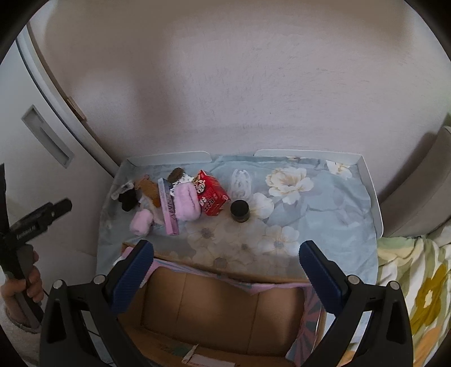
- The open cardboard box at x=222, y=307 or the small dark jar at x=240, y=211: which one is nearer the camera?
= open cardboard box
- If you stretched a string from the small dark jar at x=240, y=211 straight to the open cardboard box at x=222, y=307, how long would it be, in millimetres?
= 178
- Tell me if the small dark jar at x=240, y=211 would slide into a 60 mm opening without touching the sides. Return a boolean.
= true
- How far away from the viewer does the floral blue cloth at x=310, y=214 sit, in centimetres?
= 30.4
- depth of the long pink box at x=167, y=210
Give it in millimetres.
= 339
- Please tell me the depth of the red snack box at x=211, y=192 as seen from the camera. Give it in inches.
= 12.8
